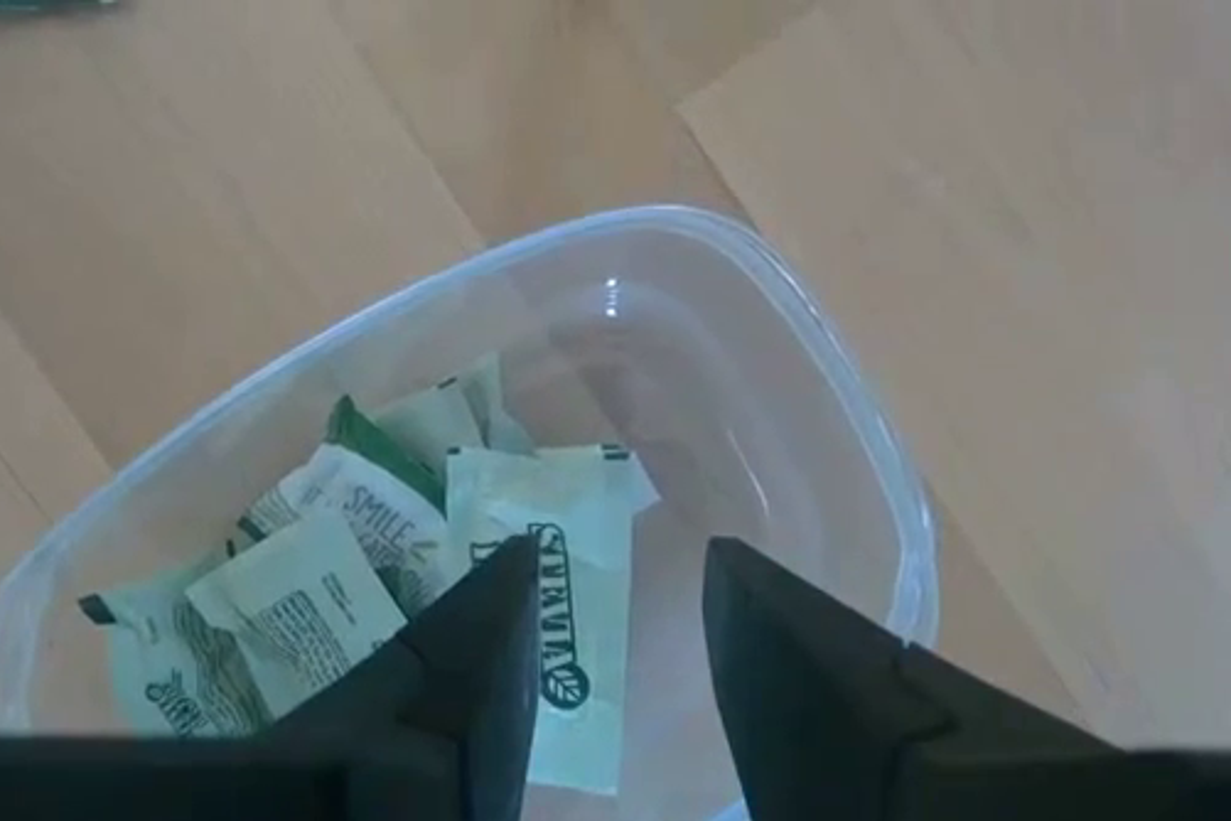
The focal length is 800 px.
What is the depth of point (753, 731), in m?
0.081
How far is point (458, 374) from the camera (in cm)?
15.4
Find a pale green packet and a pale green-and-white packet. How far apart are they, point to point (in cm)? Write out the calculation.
Pale green packet: at (362, 478), depth ≈ 14.8 cm
Pale green-and-white packet: at (571, 492), depth ≈ 14.2 cm
Offset across the image ≈ 3.9 cm
Depth offset = 14.8 - 14.2 = 0.6 cm
Total distance = sqrt(offset across the image^2 + depth offset^2) = sqrt(3.9^2 + 0.6^2) = 3.9 cm
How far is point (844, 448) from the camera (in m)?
0.169
